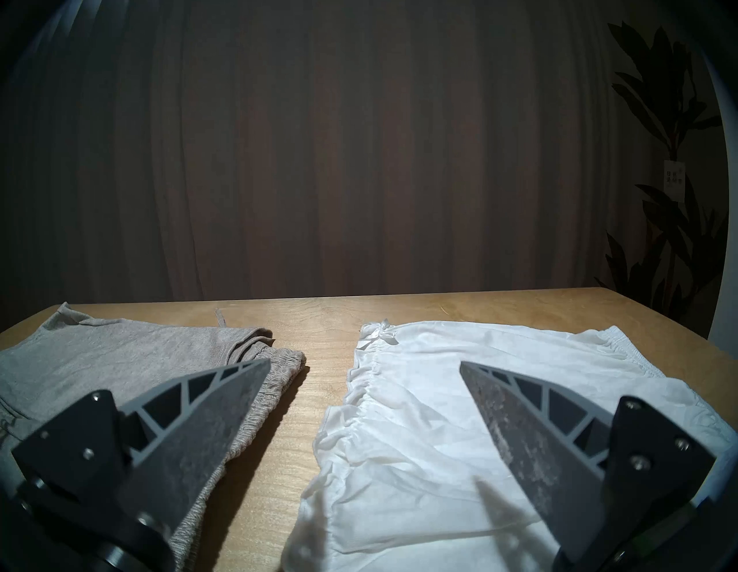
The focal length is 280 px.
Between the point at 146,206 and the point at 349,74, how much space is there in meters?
0.883

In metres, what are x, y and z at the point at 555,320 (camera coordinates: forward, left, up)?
(0.367, -0.265, -0.049)

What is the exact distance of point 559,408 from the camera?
0.227ft

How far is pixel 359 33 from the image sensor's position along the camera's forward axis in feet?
2.612

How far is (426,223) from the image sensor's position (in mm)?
957

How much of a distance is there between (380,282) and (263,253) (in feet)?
1.444

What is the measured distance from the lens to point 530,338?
0.299 m

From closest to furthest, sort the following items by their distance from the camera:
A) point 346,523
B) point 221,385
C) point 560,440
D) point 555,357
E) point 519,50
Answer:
point 560,440, point 221,385, point 346,523, point 555,357, point 519,50

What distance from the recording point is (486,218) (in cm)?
94.3

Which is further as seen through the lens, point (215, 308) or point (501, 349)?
point (215, 308)

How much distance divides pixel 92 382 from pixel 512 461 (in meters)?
0.347

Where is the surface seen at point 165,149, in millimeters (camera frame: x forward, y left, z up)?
(913, 731, 496)

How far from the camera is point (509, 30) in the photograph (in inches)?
30.27

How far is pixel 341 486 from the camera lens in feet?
0.464

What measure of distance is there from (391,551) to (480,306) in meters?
0.368

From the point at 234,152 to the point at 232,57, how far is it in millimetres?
333

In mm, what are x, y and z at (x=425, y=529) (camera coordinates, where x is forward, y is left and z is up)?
(118, -29, -117)

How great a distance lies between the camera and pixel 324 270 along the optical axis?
1.020m

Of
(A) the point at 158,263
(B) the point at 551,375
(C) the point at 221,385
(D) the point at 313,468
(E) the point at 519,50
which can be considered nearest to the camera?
(C) the point at 221,385

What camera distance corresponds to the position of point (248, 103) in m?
0.864

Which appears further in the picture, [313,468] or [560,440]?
[313,468]

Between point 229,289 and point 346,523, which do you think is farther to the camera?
point 229,289

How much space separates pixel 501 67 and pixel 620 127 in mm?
524
